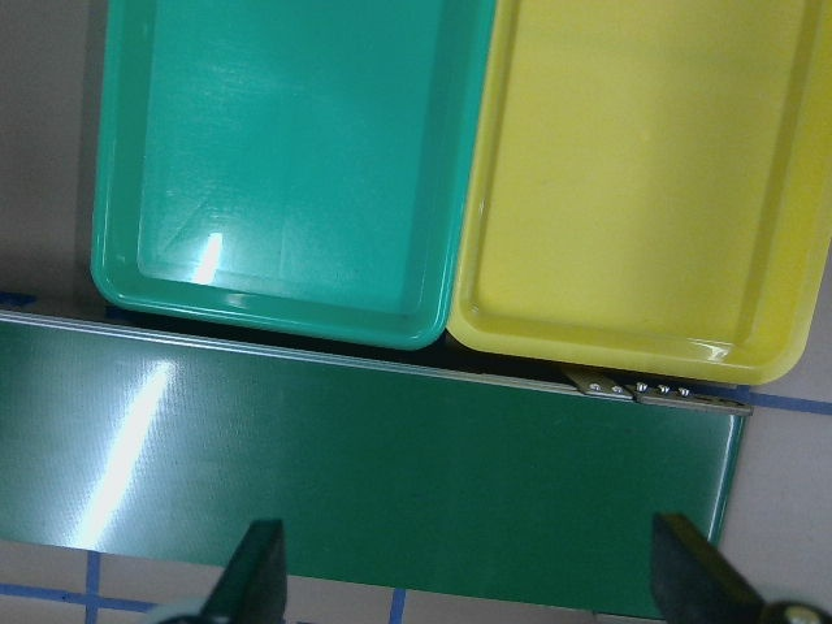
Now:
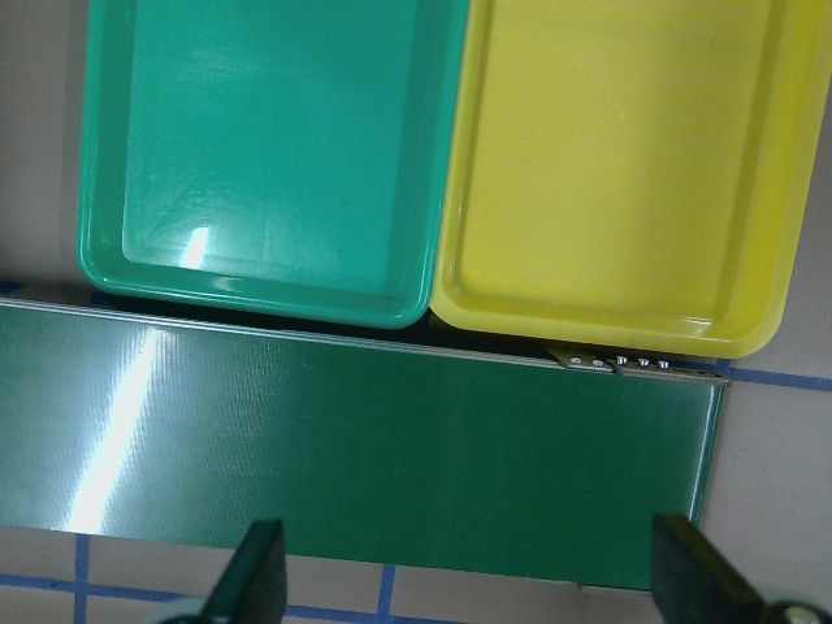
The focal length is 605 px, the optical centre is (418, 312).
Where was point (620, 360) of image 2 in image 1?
[640, 387]
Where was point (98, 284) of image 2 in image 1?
[112, 299]
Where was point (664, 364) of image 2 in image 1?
[685, 391]
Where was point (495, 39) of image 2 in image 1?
[518, 57]
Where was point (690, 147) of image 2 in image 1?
[715, 169]
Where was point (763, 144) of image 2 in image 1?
[790, 167]
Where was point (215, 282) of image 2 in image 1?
[229, 299]
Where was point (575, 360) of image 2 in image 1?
[594, 386]
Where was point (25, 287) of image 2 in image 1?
[39, 301]
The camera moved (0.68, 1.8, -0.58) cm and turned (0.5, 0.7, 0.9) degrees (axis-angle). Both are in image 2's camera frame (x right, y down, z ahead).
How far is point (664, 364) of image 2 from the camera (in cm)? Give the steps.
Same point in image 1: (685, 391)
Lens distortion: small
With the camera's turn undone = (685, 391) rotated by (-0.5, -0.7, -0.9) degrees = (678, 392)
Disparity in y = 392 - 364 = 28 px
Pixels from centre = 392 - 312 = 80 px
Depth = (focal length * move down - pixels from centre * move ahead) / disparity = (605 * 1.8 - 80 * (-0.58)) / 28 = (1089 - (-46.4)) / 28 = 1135.4 / 28 = 40.6 cm
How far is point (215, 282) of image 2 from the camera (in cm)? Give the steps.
Same point in image 1: (229, 299)
Lens distortion: small
With the camera's turn undone = (229, 299) rotated by (-0.5, -0.7, -0.9) degrees = (221, 307)
Disparity in y = 307 - 282 = 25 px
Pixels from centre = 307 - 312 = -5 px
Depth = (focal length * move down - pixels from centre * move ahead) / disparity = (605 * 1.8 - (-5) * (-0.58)) / 25 = (1089 - 2.9) / 25 = 1086.1 / 25 = 43.4 cm
